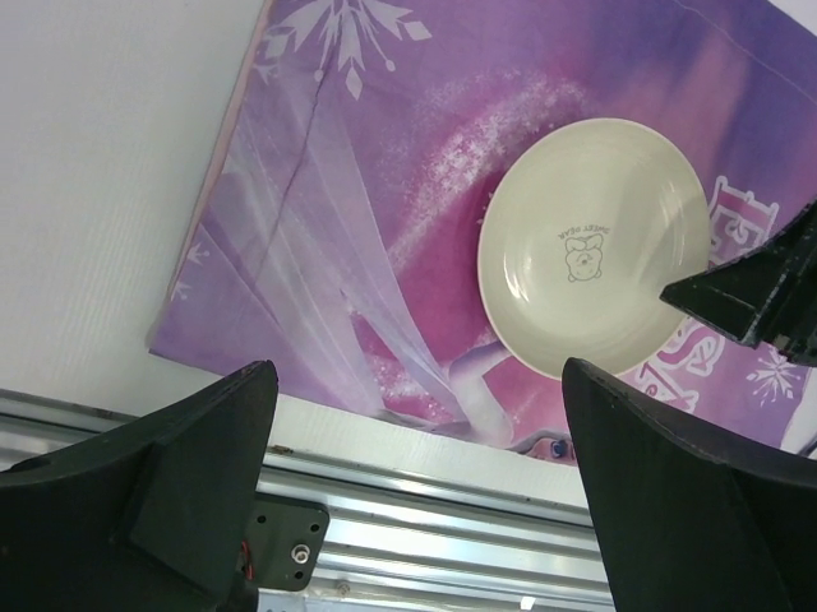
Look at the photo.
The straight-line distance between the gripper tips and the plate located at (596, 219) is 292 millimetres.
